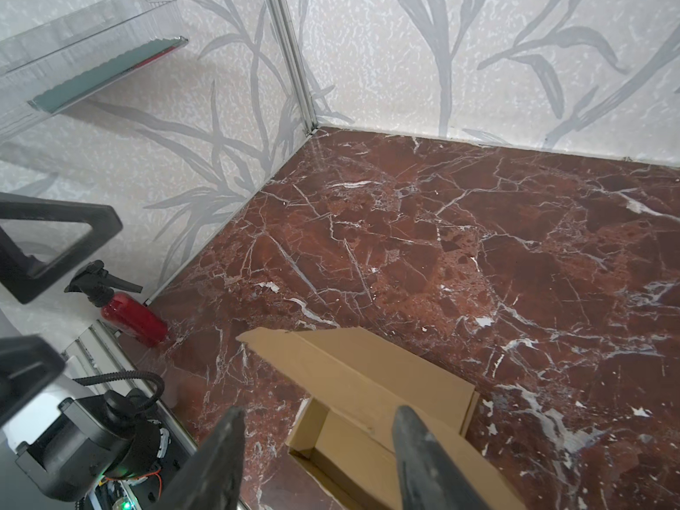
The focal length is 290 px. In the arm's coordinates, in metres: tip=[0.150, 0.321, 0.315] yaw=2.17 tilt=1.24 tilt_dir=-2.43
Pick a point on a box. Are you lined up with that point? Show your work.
Box: pixel (359, 374)
Where the gripper would land if it went straight down: (400, 504)
Offset right in the image ≈ -0.003 m
Offset up in the image ≈ 0.060 m
Image right, in the arm's axes = (cos(yaw), sin(yaw)) = (cos(2.17), sin(2.17)) = (-0.564, 0.826)
Image up, in the arm's axes = (-sin(yaw), cos(yaw)) = (-0.826, -0.564)
Move = offset right × image right + offset up × image up = -0.003 × (-0.564, 0.826) + 0.060 × (-0.826, -0.564) = (-0.048, -0.036) m
Target = tip + move = (0.150, 0.321) + (-0.048, -0.036) = (0.102, 0.285) m
Length of the move = √((-0.048)² + (-0.036)²) = 0.060 m
Lined up (within 0.02 m)? 0.060 ≥ 0.02, so no
